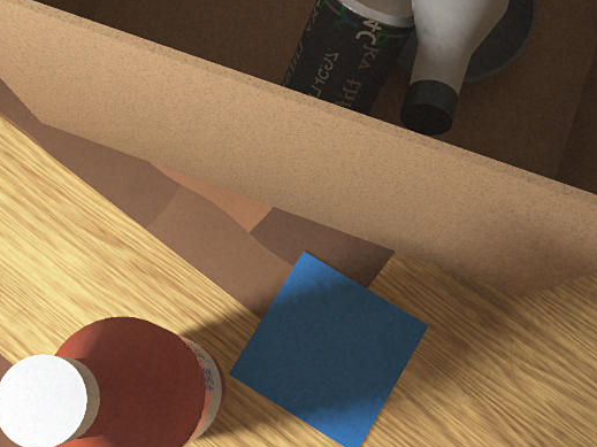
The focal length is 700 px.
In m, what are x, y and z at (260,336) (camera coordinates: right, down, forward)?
(-0.029, 0.084, 0.524)

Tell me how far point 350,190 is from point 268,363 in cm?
15.9

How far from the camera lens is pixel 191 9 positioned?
580mm

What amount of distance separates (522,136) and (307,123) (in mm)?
270

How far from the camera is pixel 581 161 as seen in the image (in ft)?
1.66

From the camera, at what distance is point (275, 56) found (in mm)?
573

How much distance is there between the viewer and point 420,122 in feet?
1.36

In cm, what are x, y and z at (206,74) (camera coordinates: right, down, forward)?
(-4.4, -7.2, 33.9)

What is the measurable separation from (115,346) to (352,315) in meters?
0.26

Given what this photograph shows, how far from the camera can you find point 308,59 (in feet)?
1.55

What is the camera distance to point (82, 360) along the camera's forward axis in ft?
0.84

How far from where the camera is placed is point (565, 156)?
550 millimetres

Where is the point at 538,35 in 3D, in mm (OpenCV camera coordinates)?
(192, -151, 583)

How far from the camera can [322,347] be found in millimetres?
523

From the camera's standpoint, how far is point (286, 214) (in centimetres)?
54.7
